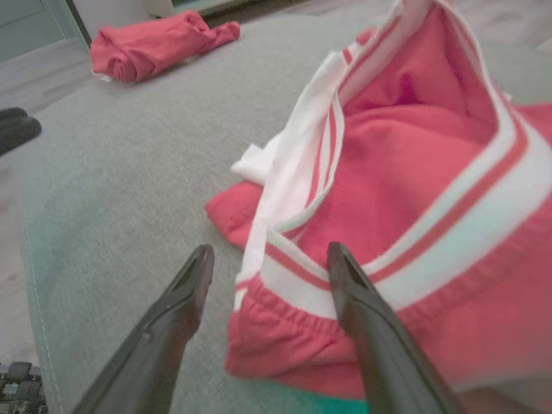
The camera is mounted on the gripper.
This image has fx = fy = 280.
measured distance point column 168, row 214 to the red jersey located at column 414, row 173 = 14 centimetres.
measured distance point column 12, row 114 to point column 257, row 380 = 20 centimetres.
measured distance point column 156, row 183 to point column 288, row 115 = 11 centimetres.
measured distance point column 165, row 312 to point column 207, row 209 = 8 centimetres.
